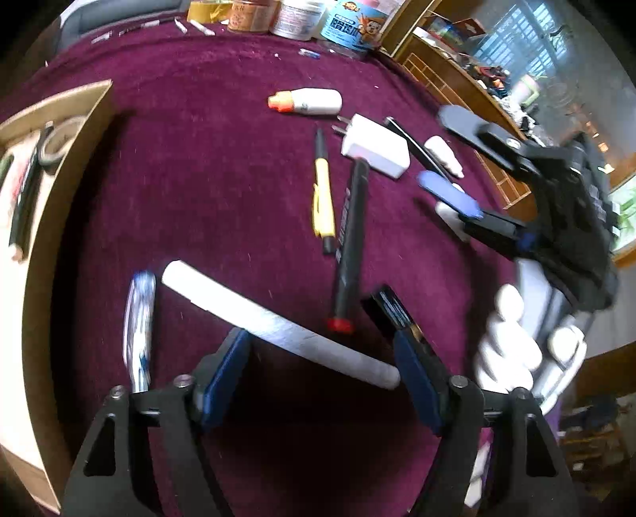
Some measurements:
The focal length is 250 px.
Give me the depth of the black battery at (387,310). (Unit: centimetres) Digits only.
14.8
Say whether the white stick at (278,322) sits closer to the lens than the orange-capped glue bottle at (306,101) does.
Yes
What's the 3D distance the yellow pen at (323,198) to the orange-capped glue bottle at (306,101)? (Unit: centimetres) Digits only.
11.4
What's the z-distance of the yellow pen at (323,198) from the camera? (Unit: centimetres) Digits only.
17.1
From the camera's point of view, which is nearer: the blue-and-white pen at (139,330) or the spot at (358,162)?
blue-and-white pen at (139,330)
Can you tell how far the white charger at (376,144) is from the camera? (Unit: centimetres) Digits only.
19.4
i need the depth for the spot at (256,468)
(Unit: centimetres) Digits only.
9.9
